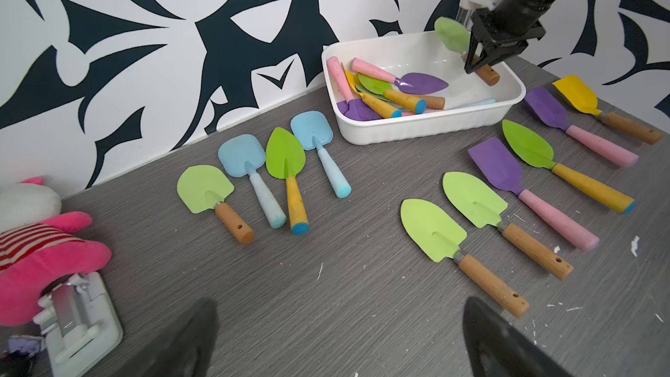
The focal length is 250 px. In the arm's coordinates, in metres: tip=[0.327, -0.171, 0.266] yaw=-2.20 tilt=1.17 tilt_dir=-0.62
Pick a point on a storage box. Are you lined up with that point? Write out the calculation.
Storage box: pixel (416, 128)
Spot straight below the gripper: (342, 369)
Offset right in the image ≈ 0.139 m
Offset up in the image ≈ 0.316 m
Image right, in the arm's axes = (cos(yaw), sin(yaw)) = (cos(-2.20), sin(-2.20)) = (-0.589, -0.808)
Image up, in the arm's axes = (-sin(yaw), cos(yaw)) = (0.808, -0.589)
Move = offset right × image right + offset up × image up = 0.139 × (-0.589, -0.808) + 0.316 × (0.808, -0.589) = (0.173, -0.298) m
New position = tip + move = (0.327, -0.171) + (0.173, -0.298) = (0.500, -0.469) m
Distance to move = √(0.173² + (-0.298)²) = 0.345 m
Lined up (within 0.02 m)? 0.345 ≥ 0.02, so no
